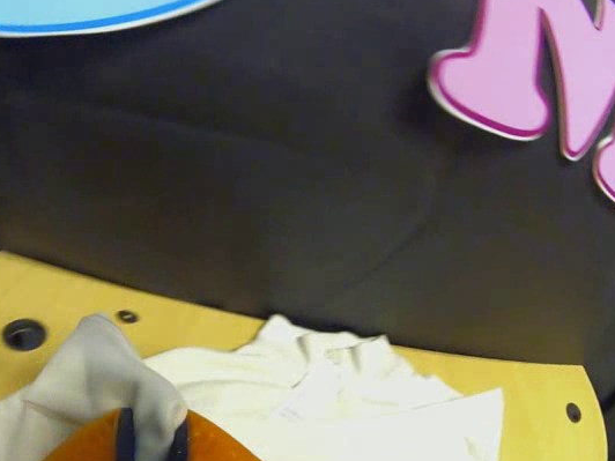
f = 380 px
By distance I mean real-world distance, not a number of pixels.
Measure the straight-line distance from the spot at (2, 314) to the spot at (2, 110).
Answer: 27.0cm
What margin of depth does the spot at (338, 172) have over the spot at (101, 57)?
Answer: 8.1cm
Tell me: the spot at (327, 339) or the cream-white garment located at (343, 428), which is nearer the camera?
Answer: The cream-white garment located at (343, 428)
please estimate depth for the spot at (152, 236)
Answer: 35.2cm
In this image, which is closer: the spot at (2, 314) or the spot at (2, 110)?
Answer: The spot at (2, 110)
